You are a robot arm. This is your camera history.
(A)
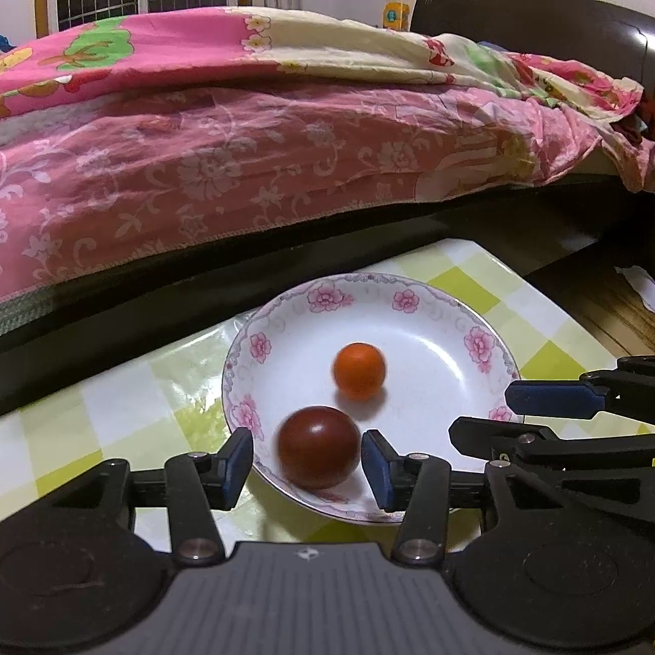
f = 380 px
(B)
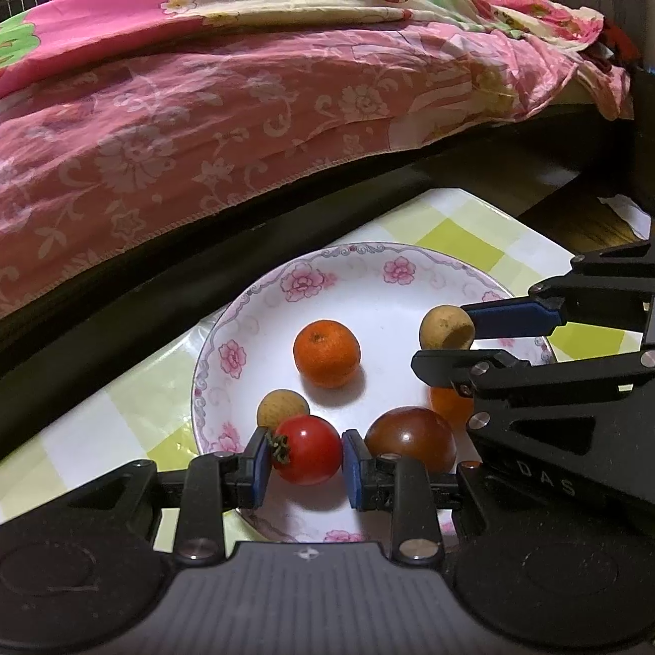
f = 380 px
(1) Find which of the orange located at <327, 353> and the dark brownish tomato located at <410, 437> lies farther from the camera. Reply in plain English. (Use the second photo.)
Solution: The orange is more distant.
